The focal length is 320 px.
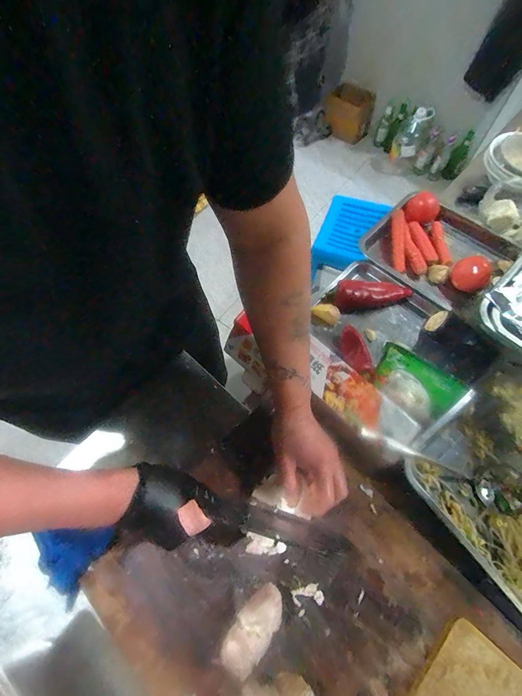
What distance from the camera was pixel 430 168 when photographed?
1.724 metres

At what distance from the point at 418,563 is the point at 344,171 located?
2.085m

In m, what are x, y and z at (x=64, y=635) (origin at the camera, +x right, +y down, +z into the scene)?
(-0.281, 0.411, 0.458)

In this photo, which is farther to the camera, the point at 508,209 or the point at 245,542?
the point at 508,209

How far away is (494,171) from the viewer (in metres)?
0.806

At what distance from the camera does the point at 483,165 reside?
33.14 inches

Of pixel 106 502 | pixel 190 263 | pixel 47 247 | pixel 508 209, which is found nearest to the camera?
pixel 106 502

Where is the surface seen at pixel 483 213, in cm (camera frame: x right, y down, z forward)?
(53.9, -32.5, 77.6)

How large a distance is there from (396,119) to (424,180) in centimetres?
37.2

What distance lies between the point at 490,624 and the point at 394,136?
211.9 centimetres

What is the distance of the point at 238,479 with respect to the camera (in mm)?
502

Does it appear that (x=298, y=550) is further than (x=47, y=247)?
No

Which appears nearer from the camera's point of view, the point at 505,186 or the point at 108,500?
the point at 108,500

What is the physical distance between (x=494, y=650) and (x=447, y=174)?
2005 millimetres

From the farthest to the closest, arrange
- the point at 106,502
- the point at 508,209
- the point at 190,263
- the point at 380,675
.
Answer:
1. the point at 508,209
2. the point at 190,263
3. the point at 380,675
4. the point at 106,502

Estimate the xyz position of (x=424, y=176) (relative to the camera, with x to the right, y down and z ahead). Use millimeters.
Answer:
(902, -947, 1767)

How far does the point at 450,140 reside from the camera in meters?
1.594

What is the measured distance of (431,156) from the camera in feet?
5.589

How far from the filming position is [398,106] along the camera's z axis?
1749mm

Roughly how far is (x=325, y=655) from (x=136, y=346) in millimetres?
535

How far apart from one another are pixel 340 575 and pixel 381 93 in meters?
2.349

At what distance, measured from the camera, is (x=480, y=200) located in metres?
0.770

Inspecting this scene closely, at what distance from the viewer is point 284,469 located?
43.8cm
